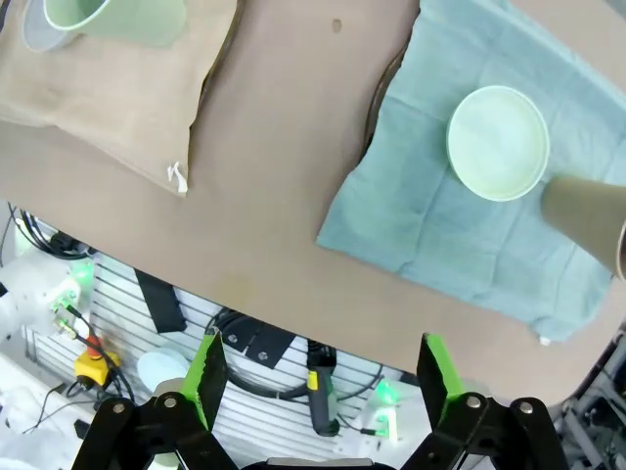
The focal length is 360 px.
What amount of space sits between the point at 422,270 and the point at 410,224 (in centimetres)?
5.7

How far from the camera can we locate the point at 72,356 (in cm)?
65.8

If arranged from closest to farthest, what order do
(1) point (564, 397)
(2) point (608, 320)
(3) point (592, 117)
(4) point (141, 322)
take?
(3) point (592, 117), (2) point (608, 320), (1) point (564, 397), (4) point (141, 322)

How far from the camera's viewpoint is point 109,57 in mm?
324

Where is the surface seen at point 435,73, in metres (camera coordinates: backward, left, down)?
(-0.322, -0.121, -0.174)

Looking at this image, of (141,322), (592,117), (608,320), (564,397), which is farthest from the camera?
(141,322)

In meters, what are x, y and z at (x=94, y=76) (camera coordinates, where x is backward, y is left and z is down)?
(-0.331, 0.266, -0.198)

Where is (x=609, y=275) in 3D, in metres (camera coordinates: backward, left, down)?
(-0.371, -0.405, 0.045)

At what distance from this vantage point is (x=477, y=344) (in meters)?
0.437

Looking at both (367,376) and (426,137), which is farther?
(367,376)

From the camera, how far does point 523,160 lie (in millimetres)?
316

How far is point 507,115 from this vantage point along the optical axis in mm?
305

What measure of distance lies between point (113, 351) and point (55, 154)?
0.450 meters

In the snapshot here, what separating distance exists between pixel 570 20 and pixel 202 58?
1.453ft

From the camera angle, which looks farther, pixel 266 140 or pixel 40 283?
pixel 40 283

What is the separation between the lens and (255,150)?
1.208 feet

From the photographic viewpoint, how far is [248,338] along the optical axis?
0.599m

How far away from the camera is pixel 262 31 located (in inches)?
12.80

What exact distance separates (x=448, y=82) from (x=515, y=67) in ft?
0.293

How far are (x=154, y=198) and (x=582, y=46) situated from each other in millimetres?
565

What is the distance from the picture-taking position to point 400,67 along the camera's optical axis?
31.7 cm

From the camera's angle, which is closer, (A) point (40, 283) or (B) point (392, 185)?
(B) point (392, 185)

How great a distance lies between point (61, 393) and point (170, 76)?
0.779 metres
